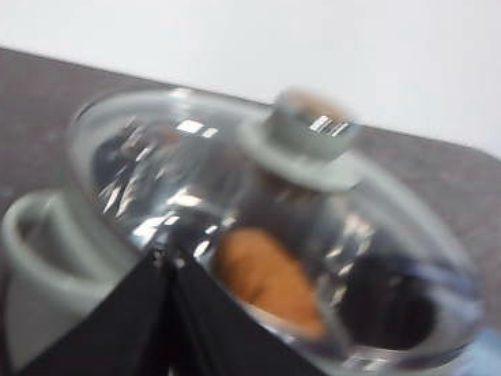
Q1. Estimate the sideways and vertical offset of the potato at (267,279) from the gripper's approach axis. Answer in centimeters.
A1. 5.3 cm to the right / 11.6 cm down

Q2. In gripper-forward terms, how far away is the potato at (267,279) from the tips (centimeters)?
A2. 16.9 cm

